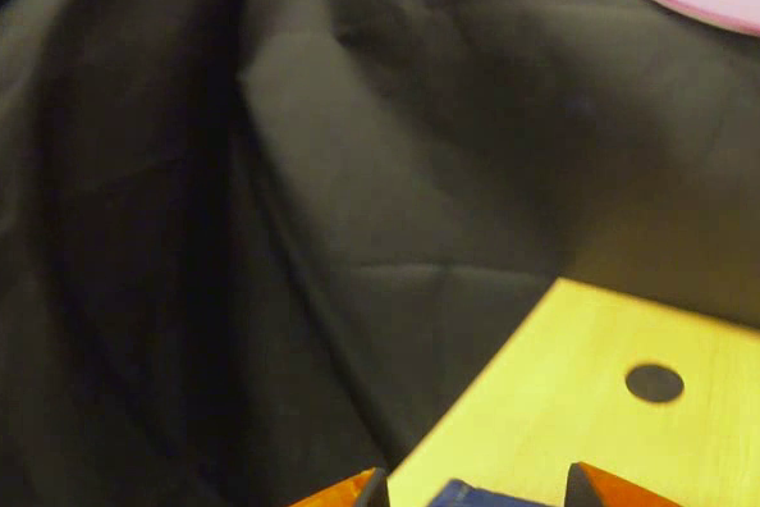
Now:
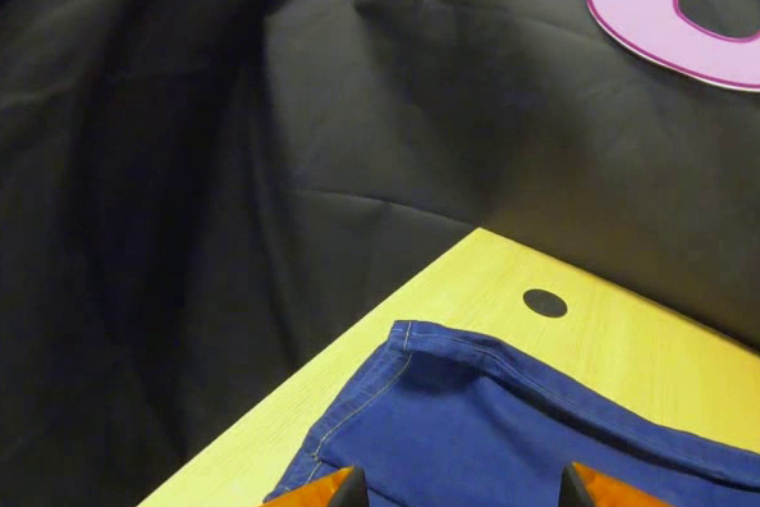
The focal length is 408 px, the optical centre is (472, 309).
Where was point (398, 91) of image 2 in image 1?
[424, 121]
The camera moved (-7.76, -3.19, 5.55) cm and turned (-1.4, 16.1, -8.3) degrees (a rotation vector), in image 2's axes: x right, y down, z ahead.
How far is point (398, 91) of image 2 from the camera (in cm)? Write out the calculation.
In image 1: (424, 121)
Lens distortion: too large to triangulate
Estimated depth ~ 44.4 cm
